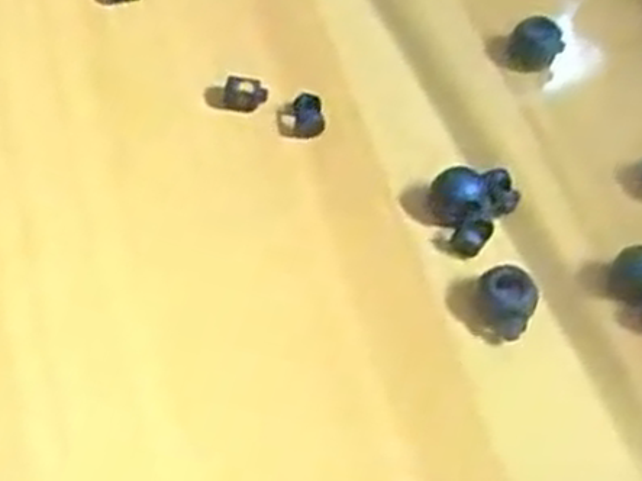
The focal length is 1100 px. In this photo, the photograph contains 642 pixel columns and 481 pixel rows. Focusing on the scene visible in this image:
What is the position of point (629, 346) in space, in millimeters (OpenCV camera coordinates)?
(82, 28, 298)

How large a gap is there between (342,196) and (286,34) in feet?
0.21

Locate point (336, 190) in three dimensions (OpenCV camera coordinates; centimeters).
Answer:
(0.5, -1.5, 32.3)

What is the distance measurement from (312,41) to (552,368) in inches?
5.13

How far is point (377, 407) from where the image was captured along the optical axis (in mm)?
297

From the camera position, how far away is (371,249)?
31.4cm

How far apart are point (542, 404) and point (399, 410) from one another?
0.122 feet

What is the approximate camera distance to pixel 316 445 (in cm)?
29.9

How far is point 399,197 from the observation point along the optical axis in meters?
0.32

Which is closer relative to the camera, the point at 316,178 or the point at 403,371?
the point at 403,371

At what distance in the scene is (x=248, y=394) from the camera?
315mm

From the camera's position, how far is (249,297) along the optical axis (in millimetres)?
323

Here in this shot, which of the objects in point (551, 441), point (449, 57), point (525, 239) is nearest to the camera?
point (551, 441)

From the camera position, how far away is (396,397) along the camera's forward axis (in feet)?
0.97

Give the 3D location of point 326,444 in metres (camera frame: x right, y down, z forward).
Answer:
(0.001, 0.055, 0.299)

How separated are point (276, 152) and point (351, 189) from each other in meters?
0.03

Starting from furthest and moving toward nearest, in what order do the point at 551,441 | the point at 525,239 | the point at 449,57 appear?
the point at 449,57 → the point at 525,239 → the point at 551,441

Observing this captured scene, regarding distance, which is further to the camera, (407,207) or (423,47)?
(423,47)

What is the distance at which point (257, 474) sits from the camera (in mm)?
304

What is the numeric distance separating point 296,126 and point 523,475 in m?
0.12

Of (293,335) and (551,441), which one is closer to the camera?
(551,441)

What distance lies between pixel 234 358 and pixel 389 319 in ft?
0.16

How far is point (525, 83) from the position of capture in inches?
13.89
